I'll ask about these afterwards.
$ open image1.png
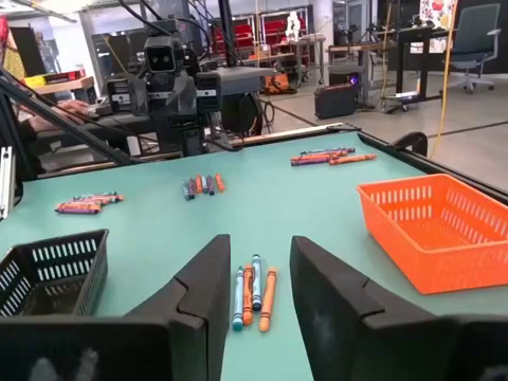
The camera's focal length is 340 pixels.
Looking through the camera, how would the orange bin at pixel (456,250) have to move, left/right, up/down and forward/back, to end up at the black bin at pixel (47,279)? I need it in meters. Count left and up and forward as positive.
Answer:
0.403, -0.055, 0.119
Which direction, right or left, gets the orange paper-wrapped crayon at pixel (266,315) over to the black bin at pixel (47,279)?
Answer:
left
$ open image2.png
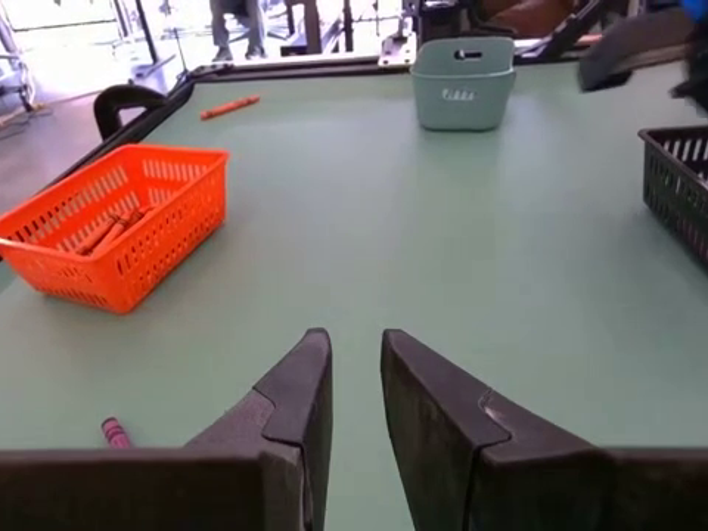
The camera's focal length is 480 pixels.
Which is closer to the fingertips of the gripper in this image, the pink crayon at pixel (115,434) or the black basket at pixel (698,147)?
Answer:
pink crayon
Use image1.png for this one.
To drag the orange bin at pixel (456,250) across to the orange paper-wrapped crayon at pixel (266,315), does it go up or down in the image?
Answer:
down
